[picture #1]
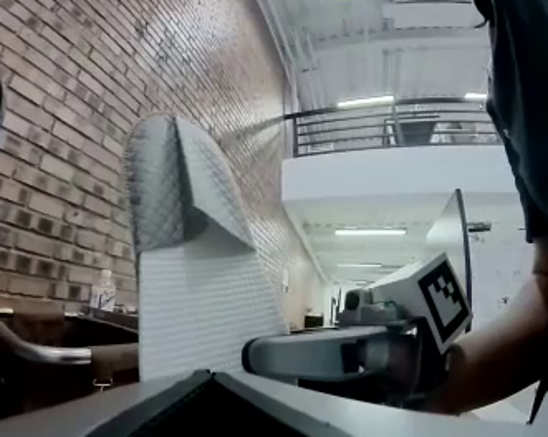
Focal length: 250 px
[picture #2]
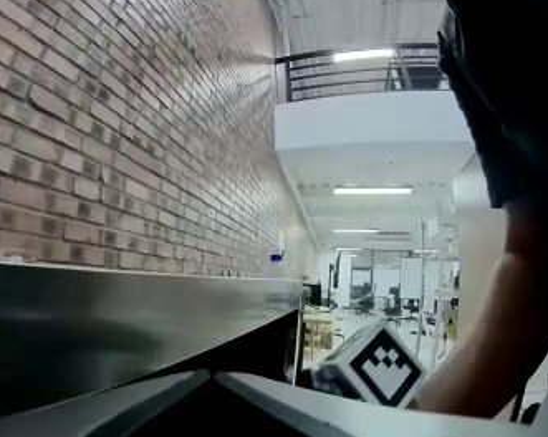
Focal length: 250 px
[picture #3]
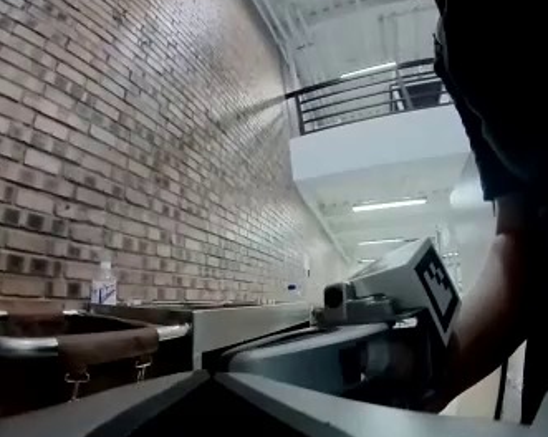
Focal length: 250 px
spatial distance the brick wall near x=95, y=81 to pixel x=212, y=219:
0.9 m
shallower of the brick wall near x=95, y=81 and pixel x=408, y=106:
the brick wall near x=95, y=81
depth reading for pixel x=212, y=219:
1.4 m
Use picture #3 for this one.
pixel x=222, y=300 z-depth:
1.3 m
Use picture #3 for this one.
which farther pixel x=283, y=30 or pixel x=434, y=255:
pixel x=283, y=30
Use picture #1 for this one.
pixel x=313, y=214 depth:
3.8 m
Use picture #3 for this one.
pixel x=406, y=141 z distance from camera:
2.9 m
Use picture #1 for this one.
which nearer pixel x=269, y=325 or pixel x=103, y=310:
pixel x=269, y=325
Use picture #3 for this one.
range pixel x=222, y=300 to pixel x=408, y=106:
3.4 m
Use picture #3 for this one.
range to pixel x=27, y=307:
0.4 m
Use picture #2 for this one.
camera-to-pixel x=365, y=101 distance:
2.8 m
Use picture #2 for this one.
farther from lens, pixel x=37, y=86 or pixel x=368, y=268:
pixel x=368, y=268
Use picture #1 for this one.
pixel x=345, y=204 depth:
3.4 m
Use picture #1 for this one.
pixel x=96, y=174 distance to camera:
0.7 m
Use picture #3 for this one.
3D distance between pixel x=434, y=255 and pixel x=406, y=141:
3.2 m
